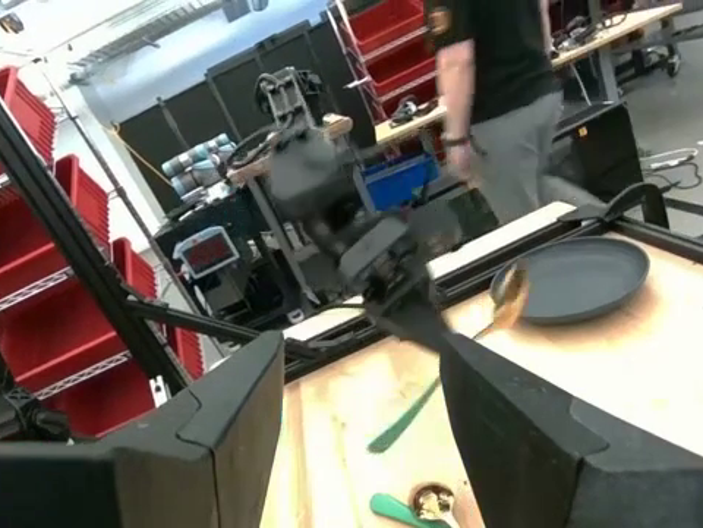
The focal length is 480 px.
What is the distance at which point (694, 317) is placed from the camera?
53.2 cm

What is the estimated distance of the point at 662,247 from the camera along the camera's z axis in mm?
661

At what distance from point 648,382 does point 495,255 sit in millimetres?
340

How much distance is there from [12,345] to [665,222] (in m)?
2.002

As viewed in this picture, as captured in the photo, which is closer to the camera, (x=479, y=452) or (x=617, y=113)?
(x=479, y=452)

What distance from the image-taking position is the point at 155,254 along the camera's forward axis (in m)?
2.043

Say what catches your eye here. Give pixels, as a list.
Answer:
- spoon (504, 294)
- person (503, 88)

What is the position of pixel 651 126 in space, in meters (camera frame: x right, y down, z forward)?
(1.999, -0.918, 3.297)

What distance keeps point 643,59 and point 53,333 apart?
182.19 inches

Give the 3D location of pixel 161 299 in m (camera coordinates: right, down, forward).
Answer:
(-0.832, 0.157, 2.018)

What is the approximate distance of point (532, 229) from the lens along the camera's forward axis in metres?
0.827

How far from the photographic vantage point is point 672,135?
303.9cm

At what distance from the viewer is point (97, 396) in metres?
1.694

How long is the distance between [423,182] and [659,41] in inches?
89.65

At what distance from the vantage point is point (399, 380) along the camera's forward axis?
645 millimetres

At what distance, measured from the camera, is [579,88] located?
3.067 m

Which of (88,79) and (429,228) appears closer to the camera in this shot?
(429,228)

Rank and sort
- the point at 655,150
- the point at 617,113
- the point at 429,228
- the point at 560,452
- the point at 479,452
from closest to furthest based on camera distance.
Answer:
the point at 560,452 < the point at 479,452 < the point at 429,228 < the point at 617,113 < the point at 655,150
